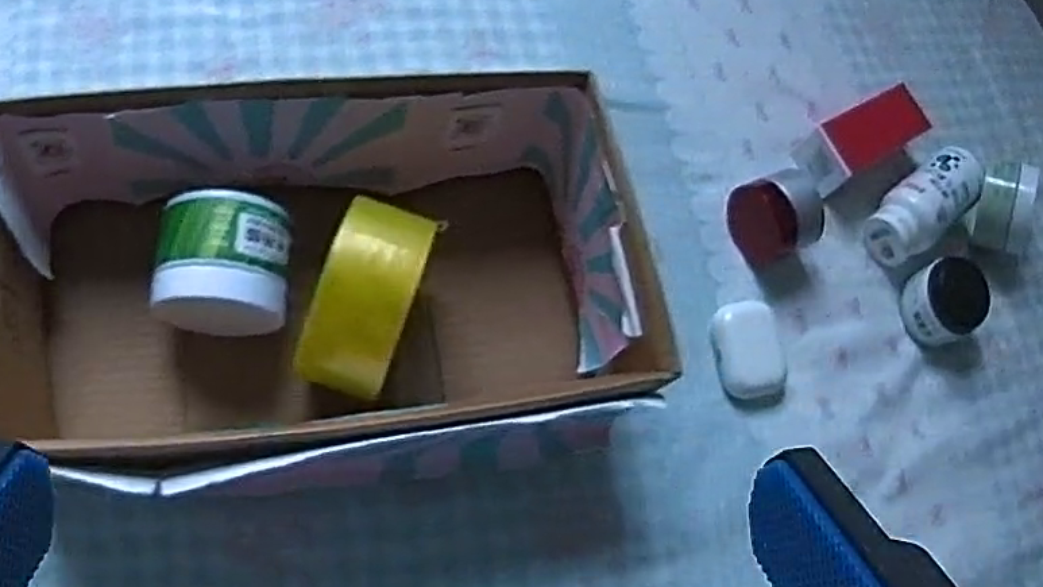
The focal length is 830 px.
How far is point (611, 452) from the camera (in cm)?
42.7
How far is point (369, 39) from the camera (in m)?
0.516
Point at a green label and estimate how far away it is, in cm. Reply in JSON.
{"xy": [236, 232], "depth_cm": 38.6}
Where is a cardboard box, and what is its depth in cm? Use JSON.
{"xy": [536, 329], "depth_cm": 44.8}
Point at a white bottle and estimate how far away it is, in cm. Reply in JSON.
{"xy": [941, 189], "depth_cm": 47.5}
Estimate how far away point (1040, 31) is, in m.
0.641
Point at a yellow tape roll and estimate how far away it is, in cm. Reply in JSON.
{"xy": [378, 257], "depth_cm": 36.4}
